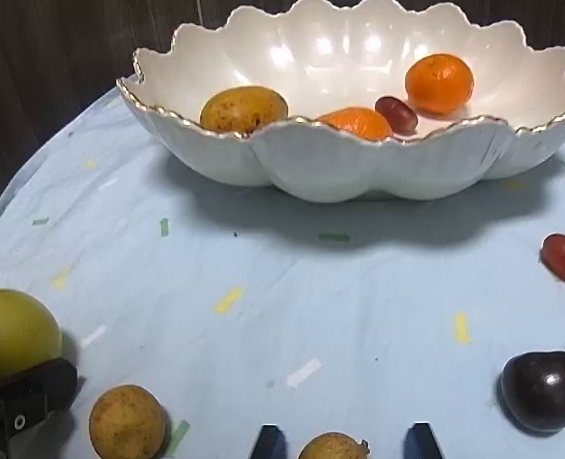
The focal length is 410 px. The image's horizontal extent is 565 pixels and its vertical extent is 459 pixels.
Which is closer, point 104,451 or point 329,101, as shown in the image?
point 104,451

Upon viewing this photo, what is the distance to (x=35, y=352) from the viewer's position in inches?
5.02

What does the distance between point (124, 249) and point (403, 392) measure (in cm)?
15.2

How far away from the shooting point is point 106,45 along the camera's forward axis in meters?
0.468

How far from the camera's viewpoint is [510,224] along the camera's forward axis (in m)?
0.184

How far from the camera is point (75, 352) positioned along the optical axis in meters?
0.158

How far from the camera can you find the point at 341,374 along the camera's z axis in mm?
135

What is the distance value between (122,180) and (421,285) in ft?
0.642

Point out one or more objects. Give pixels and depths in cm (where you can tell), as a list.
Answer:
- green apple (9, 339): 12.1 cm
- white scalloped bowl (339, 168): 15.0 cm
- dark plum (541, 390): 10.0 cm
- red grape (395, 114)
- light blue cloth (339, 302): 16.0 cm

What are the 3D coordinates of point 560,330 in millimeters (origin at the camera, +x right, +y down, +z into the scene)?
(110, 35, 134)

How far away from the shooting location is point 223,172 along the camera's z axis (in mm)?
183

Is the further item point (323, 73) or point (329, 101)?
point (323, 73)

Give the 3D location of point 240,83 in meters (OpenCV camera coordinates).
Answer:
(-0.036, -0.118, 0.318)

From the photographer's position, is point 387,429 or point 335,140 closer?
point 387,429

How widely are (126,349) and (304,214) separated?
10.5 centimetres

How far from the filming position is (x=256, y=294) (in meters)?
0.169

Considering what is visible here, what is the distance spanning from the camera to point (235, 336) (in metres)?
0.154

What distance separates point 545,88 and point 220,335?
0.804 feet
